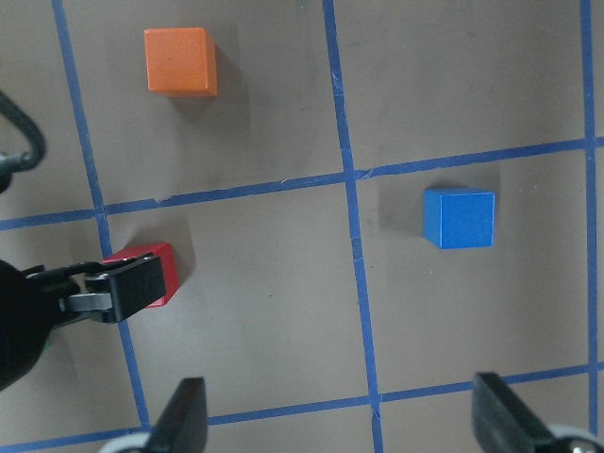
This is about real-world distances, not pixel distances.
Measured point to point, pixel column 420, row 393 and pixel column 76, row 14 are 50.2 centimeters apart.
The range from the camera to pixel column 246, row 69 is 40.8 centimeters.
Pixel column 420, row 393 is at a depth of 47.0 centimeters.
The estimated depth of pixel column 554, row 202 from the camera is 43.6 centimeters.
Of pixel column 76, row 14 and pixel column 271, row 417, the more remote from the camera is pixel column 271, row 417.
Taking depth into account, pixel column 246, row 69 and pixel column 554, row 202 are 32.7 centimeters apart.
